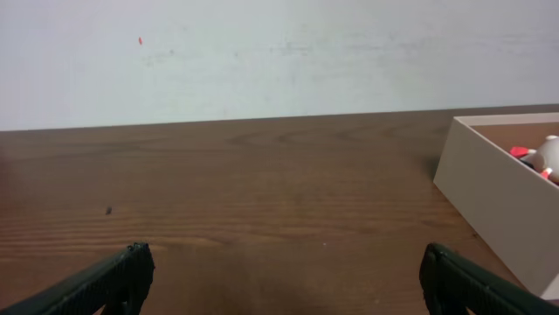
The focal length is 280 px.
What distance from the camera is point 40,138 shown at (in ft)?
1.80

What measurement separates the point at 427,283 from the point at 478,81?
0.66m

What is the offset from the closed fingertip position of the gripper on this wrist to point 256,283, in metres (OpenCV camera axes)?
(-0.024, 0.088, 0.179)

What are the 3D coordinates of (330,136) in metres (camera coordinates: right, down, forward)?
(0.091, -0.041, 0.533)

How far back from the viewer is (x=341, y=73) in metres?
0.57

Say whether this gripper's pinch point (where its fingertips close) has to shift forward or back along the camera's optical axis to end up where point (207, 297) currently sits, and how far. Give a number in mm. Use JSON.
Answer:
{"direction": "forward", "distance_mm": 167}

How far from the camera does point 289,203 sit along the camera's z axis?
0.38m

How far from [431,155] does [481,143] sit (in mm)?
167

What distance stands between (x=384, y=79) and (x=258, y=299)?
0.49m

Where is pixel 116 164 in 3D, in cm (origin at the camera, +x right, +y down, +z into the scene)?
(-27.2, 1.1, 46.4)

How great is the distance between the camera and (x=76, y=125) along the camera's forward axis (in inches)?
22.97

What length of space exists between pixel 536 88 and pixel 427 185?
46.2 centimetres

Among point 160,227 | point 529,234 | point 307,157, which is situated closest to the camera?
point 529,234

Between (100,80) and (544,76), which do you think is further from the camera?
(544,76)

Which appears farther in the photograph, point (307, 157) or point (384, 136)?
point (384, 136)

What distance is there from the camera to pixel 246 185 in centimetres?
41.0

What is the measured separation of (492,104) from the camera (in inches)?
24.91

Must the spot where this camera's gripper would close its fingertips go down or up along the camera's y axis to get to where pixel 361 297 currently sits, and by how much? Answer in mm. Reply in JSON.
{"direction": "down", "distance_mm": 95}

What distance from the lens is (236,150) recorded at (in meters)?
0.49

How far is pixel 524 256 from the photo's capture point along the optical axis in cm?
26.1

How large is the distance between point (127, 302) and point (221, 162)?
0.38 metres

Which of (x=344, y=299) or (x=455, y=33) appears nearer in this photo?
(x=344, y=299)

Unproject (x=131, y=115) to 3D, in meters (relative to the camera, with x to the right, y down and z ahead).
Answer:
(-0.310, -0.089, 0.581)

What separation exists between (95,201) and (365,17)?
0.54m

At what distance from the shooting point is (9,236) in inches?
13.09

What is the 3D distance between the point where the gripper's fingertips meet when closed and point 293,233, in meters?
0.24

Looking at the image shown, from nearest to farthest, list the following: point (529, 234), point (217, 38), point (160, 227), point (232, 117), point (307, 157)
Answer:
point (529, 234) → point (160, 227) → point (307, 157) → point (217, 38) → point (232, 117)
